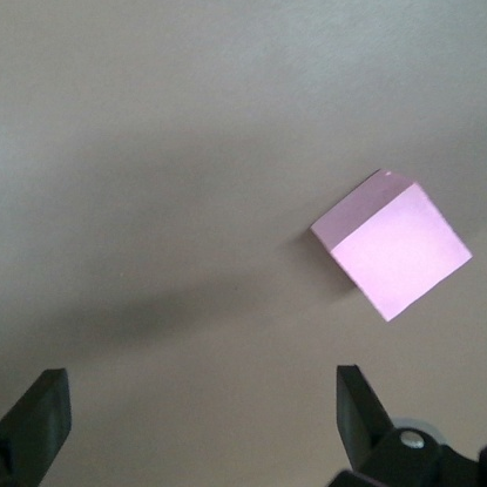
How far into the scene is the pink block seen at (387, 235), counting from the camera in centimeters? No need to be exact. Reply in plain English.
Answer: It's 26 cm away.
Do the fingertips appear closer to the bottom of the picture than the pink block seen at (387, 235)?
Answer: Yes.
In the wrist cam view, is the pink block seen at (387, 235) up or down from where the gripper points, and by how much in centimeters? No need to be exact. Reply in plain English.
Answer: 3 cm up.
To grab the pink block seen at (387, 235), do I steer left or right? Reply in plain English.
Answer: That's right.
